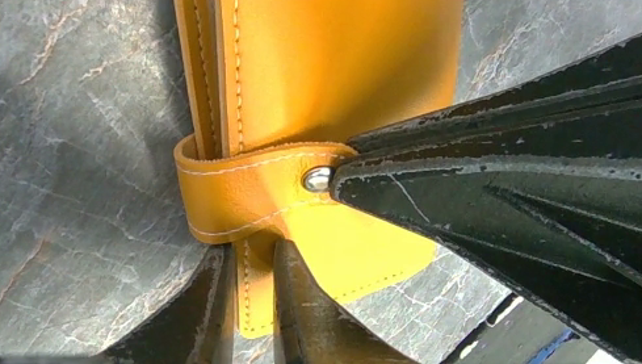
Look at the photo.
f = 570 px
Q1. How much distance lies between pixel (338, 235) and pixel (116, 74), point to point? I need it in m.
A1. 0.070

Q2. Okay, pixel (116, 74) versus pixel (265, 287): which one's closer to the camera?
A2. pixel (116, 74)

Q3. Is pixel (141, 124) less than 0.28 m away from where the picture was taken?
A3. yes

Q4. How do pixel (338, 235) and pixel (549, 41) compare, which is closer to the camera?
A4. pixel (338, 235)

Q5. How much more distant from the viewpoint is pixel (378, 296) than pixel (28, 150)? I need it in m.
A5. 0.097

